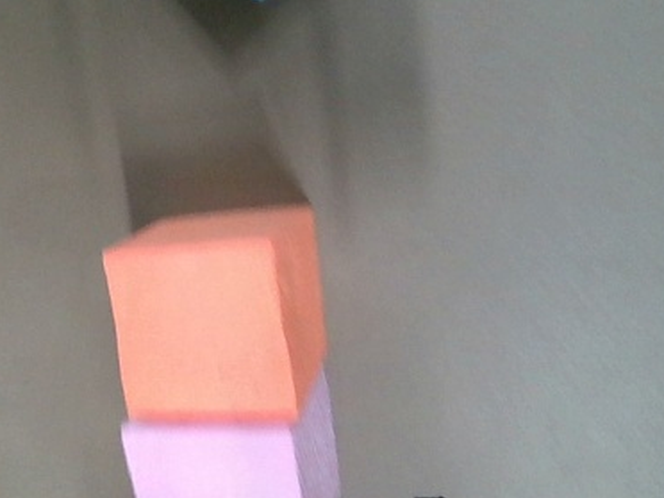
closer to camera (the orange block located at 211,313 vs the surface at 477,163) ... the orange block located at 211,313
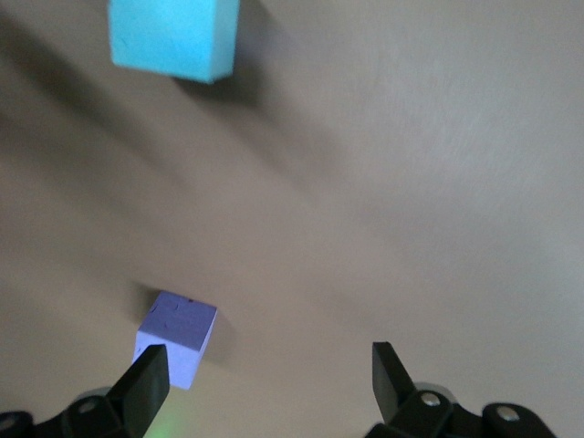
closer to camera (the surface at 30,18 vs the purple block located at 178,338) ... the surface at 30,18
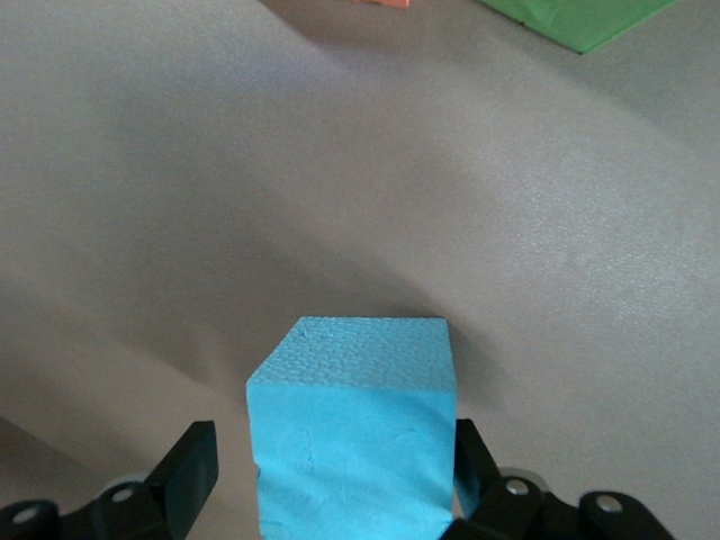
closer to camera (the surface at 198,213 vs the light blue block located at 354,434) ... the light blue block located at 354,434
